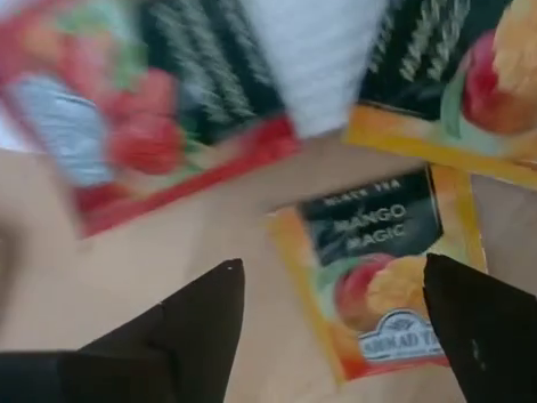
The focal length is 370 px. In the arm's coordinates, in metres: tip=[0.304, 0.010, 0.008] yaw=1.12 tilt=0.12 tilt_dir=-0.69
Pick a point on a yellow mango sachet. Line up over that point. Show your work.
Yellow mango sachet: pixel (385, 266)
Where the gripper would land: (329, 249)
Gap right in the image ≈ 0.019 m
Gap up in the image ≈ -0.007 m
Image right, in the arm's axes = (cos(yaw), sin(yaw)) = (cos(1.12), sin(1.12)) = (0.436, 0.900)
Image up, in the arm's axes = (-sin(yaw), cos(yaw)) = (-0.900, 0.436)
Move = gap right × image right + gap up × image up = 0.019 × (0.436, 0.900) + (-0.007) × (-0.900, 0.436) = (0.015, 0.014) m
Goal = tip + move = (0.304, 0.010) + (0.015, 0.014) = (0.319, 0.024) m
Distance to move = √(0.015² + 0.014²) = 0.021 m
Lined up already (within 0.02 m)? 0.021 ≥ 0.02, so no
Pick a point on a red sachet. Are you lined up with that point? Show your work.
Red sachet: pixel (124, 106)
Where the gripper would land: (329, 249)
Gap right in the image ≈ -0.054 m
Gap up in the image ≈ 0.046 m
Image right, in the arm's axes = (cos(yaw), sin(yaw)) = (cos(1.12), sin(1.12)) = (0.436, 0.900)
Image up, in the arm's axes = (-sin(yaw), cos(yaw)) = (-0.900, 0.436)
Move = gap right × image right + gap up × image up = -0.054 × (0.436, 0.900) + 0.046 × (-0.900, 0.436) = (-0.065, -0.029) m
Goal = tip + move = (0.304, 0.010) + (-0.065, -0.029) = (0.239, -0.019) m
Distance to move = √((-0.065)² + (-0.029)²) = 0.071 m
Lined up (within 0.02 m)? 0.071 ≥ 0.02, so no
